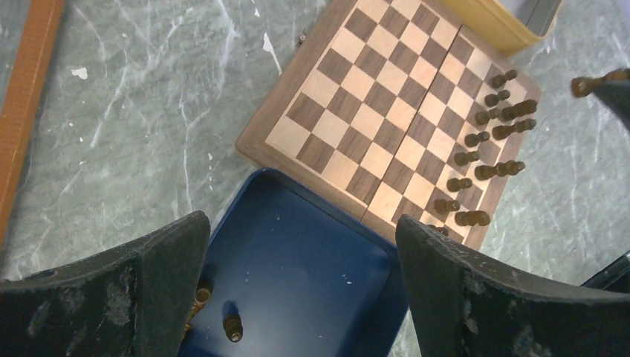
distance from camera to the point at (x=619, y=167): 48 cm
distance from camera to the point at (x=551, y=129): 45 cm
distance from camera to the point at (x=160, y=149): 30 cm
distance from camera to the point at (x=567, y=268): 43 cm
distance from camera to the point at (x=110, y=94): 29 cm
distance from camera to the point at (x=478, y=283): 7 cm
